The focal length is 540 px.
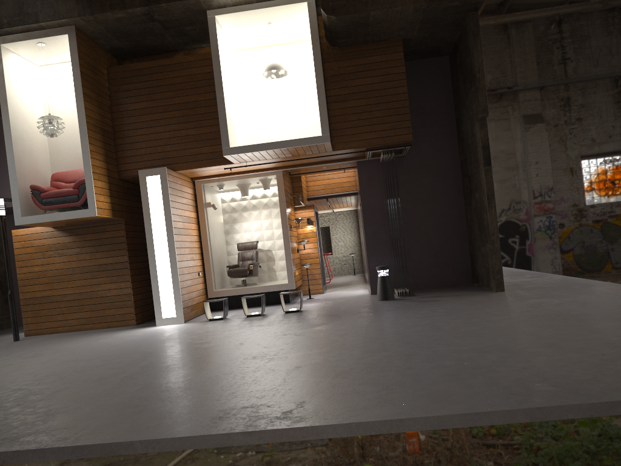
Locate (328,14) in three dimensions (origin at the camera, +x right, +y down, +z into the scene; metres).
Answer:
(0.31, -4.21, 9.23)

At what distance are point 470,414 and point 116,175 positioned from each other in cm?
941

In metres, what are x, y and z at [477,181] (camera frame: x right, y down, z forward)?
(3.25, -1.53, 10.46)

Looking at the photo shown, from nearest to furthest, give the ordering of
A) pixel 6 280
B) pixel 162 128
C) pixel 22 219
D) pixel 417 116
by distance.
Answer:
pixel 22 219 < pixel 162 128 < pixel 417 116 < pixel 6 280

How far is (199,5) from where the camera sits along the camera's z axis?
9645 mm

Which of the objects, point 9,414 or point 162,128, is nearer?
point 9,414

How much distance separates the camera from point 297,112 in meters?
11.5

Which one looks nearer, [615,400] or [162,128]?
[615,400]

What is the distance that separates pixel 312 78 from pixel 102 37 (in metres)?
4.25

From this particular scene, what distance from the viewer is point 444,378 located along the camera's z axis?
4376mm

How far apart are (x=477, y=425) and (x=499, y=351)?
5.92 ft

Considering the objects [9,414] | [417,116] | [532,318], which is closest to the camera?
[9,414]

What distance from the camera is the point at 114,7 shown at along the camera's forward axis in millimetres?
9538

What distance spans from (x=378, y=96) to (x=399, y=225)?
2.64 metres

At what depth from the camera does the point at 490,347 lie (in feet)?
17.5

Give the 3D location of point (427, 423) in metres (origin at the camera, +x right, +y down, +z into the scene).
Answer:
(0.76, 1.07, 3.49)

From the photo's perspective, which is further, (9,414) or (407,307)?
(407,307)

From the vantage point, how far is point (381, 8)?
30.0 feet

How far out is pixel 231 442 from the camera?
142 inches

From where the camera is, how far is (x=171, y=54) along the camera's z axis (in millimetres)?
11631

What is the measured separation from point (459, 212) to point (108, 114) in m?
7.72

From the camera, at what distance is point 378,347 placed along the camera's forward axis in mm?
5972

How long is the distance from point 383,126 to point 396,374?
6.99 meters
